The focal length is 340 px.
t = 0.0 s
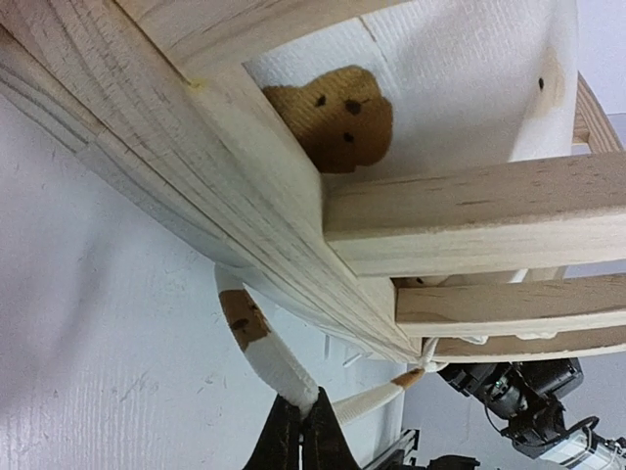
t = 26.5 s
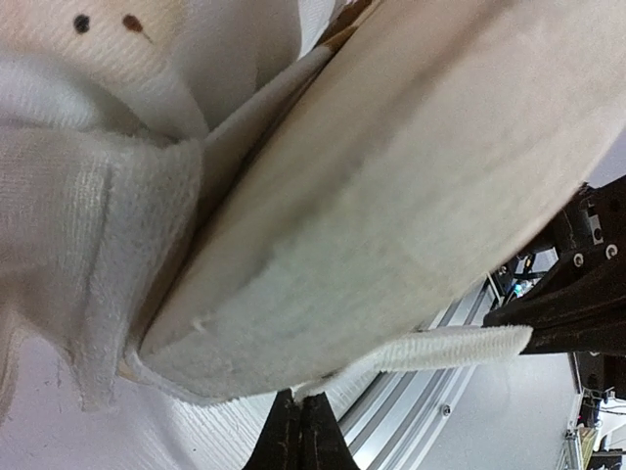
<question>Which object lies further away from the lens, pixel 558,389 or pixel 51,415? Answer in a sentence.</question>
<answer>As for pixel 558,389 and pixel 51,415, the farther away is pixel 558,389.</answer>
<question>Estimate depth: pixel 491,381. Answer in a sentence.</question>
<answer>Relative to the camera, pixel 491,381 sits at a depth of 12.5 inches.</answer>
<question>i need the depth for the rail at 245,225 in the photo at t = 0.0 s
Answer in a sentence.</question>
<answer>As far as I can tell, the rail at 245,225 in the photo at t = 0.0 s is 2.8 inches from the camera.</answer>
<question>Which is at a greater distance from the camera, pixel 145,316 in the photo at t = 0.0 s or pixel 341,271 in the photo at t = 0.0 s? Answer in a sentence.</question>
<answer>Comparing how far pixel 145,316 in the photo at t = 0.0 s and pixel 341,271 in the photo at t = 0.0 s are from the camera, the farther is pixel 145,316 in the photo at t = 0.0 s.</answer>
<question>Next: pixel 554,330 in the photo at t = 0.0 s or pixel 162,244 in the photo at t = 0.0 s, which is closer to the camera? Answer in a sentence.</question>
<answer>Of pixel 554,330 in the photo at t = 0.0 s and pixel 162,244 in the photo at t = 0.0 s, nearest the camera position is pixel 554,330 in the photo at t = 0.0 s.</answer>
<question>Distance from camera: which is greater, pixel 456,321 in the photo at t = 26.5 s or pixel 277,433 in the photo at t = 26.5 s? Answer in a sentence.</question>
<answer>Of the two, pixel 456,321 in the photo at t = 26.5 s and pixel 277,433 in the photo at t = 26.5 s, the farther is pixel 456,321 in the photo at t = 26.5 s.</answer>
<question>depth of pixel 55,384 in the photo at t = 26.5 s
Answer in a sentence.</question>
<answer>The distance between the lens and pixel 55,384 in the photo at t = 26.5 s is 5.1 inches.</answer>
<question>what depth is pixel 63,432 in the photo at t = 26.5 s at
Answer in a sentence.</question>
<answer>The z-distance from the camera to pixel 63,432 in the photo at t = 26.5 s is 4.9 inches.</answer>
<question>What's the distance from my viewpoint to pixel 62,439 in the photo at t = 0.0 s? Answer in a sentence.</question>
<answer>As far as I can tell, pixel 62,439 in the photo at t = 0.0 s is 4.1 inches from the camera.</answer>
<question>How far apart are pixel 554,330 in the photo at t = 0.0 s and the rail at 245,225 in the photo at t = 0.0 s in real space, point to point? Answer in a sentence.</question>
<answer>Pixel 554,330 in the photo at t = 0.0 s and the rail at 245,225 in the photo at t = 0.0 s sit about 5.0 inches from each other.</answer>
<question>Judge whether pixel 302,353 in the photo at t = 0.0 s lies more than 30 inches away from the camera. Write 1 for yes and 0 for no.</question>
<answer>0</answer>
